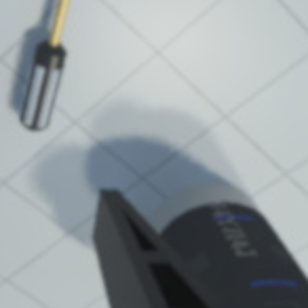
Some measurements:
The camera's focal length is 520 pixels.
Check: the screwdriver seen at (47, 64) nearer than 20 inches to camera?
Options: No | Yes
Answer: Yes
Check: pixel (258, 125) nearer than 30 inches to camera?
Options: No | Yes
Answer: Yes
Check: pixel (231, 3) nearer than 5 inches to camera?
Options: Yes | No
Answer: No
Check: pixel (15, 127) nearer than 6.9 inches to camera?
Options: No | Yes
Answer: No
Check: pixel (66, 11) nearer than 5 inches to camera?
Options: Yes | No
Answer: No
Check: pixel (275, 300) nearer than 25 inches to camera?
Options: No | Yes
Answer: Yes
